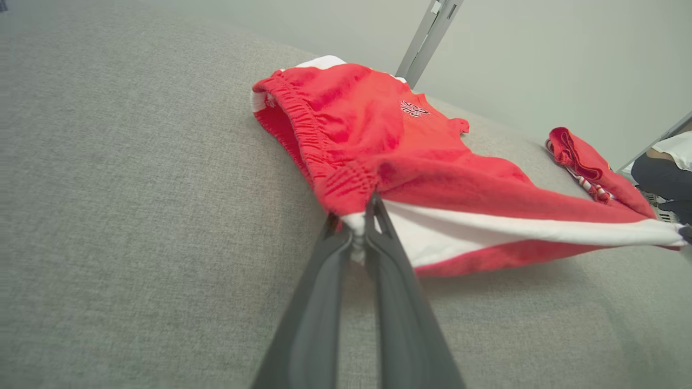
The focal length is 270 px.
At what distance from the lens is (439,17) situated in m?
0.668

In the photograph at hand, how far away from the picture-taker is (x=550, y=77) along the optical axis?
2.624 ft

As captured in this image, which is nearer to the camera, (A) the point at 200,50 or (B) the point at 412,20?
(A) the point at 200,50

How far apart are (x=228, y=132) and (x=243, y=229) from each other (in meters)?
0.090

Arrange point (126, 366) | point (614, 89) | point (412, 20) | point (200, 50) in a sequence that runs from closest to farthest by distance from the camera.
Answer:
point (126, 366), point (200, 50), point (412, 20), point (614, 89)

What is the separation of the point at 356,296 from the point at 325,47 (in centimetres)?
69.0

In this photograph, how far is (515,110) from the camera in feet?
2.869

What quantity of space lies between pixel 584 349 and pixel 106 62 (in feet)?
1.584

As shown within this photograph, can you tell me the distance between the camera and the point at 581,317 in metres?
0.229

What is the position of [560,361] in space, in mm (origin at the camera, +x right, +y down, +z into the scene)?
(169, 138, 198)

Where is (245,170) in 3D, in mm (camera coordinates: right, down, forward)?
(-74, -12, 195)

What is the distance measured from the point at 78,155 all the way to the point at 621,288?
1.666 ft

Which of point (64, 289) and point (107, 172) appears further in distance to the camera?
point (107, 172)

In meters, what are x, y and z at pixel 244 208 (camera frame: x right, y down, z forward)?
(-0.068, 0.014, 0.177)

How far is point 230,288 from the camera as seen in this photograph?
14.6 centimetres

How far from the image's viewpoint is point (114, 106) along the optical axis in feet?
0.631

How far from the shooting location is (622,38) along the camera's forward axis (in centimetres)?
72.3

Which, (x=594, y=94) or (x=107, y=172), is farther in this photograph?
(x=594, y=94)

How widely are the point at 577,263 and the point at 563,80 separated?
0.811 meters

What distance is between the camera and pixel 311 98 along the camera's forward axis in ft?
0.695

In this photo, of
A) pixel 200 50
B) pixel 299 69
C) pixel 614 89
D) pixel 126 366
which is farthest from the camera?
pixel 614 89

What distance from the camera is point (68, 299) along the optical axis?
0.118m

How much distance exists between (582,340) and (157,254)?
33.0 cm
